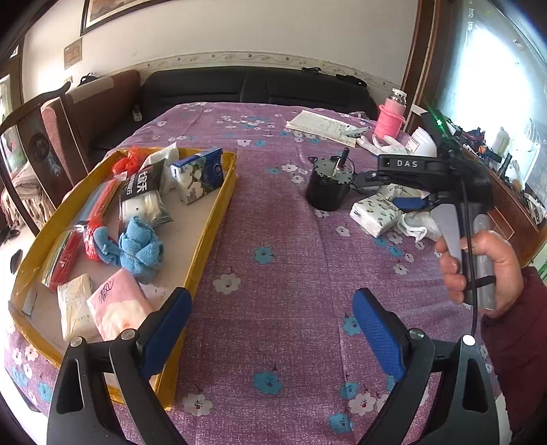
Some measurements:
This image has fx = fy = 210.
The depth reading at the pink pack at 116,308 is 12.6 cm.
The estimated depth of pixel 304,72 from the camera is 126.1 cm.
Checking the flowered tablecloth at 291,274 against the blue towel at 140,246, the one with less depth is the blue towel.
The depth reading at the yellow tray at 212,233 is 20.6 cm.
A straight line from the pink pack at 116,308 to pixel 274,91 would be 156.2 cm long.
